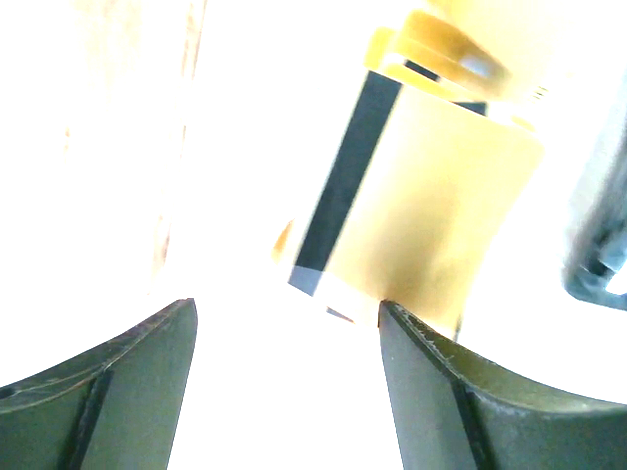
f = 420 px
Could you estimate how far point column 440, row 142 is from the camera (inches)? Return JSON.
{"estimate_in": 5.1}

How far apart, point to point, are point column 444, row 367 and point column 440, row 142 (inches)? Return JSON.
{"estimate_in": 2.9}

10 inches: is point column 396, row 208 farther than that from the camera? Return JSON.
{"estimate": false}

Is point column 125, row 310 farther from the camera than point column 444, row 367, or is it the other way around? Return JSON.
{"estimate": "point column 125, row 310"}

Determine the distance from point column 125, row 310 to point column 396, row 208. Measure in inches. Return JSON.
{"estimate_in": 7.3}

